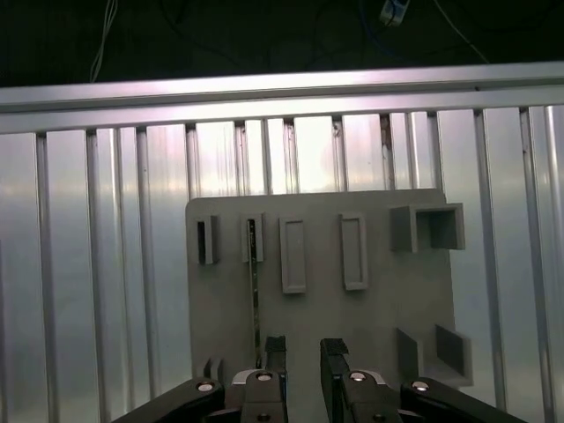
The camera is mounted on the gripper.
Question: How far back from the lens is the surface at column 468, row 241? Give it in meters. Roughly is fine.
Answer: 0.29 meters

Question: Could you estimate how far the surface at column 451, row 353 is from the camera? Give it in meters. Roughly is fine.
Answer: 0.25 meters

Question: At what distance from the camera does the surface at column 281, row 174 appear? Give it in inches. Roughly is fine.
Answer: 11 inches

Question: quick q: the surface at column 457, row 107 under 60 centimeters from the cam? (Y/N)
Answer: Y

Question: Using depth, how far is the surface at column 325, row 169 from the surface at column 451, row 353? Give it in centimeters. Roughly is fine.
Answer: 17 centimeters

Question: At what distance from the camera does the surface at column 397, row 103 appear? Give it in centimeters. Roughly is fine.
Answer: 29 centimeters

